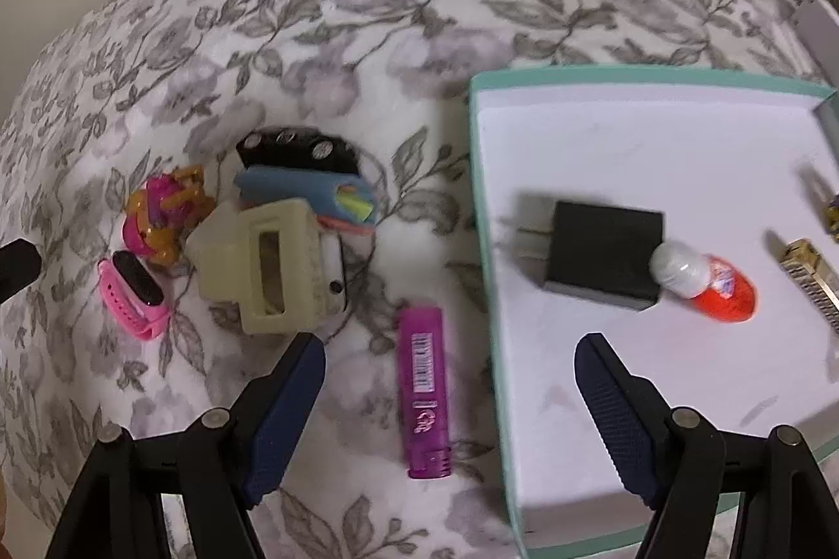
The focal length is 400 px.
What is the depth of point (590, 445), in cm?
15.9
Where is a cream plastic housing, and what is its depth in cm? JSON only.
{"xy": [274, 269], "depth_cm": 14.7}
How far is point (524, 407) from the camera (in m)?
0.168
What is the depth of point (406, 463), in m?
0.165
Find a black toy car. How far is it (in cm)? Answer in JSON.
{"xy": [296, 150], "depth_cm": 18.6}
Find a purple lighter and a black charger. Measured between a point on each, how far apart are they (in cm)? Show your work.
Purple lighter: pixel (423, 395), depth ≈ 16.7 cm
Black charger: pixel (604, 256), depth ≈ 15.7 cm
Gap across the image ≈ 9.8 cm
Depth gap = 16.7 - 15.7 = 1.0 cm
Total distance = √(gap across the image² + depth gap²) = √(9.8² + 1.0²) = 9.9 cm
